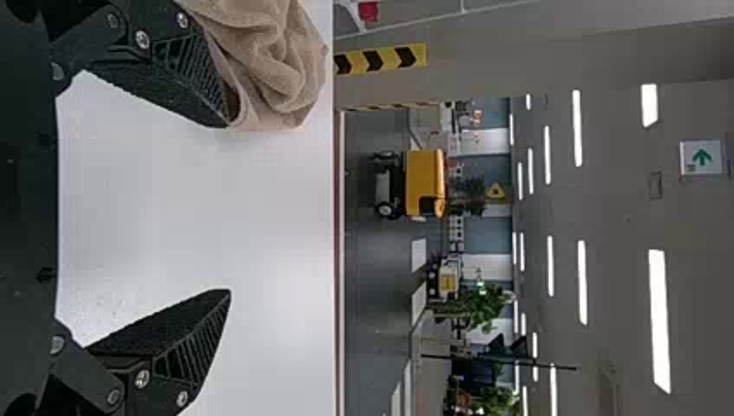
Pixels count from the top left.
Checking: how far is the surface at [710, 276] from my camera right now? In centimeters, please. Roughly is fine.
268 centimeters

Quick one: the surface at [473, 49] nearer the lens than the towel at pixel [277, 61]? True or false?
false

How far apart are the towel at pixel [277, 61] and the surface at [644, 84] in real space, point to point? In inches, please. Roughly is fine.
113 inches

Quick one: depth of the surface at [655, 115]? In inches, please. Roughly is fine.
134 inches

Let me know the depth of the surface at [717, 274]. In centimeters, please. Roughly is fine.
260 centimeters

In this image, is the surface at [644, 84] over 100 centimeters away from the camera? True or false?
true

